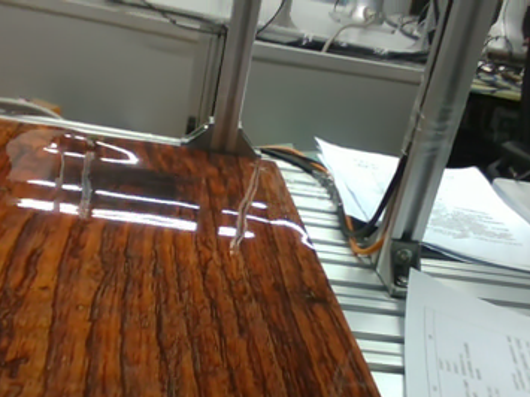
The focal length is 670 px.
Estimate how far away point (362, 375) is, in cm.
44.0
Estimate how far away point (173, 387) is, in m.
0.391
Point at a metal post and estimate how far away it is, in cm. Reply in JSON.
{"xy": [465, 23], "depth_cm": 49.6}
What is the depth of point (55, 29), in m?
2.011
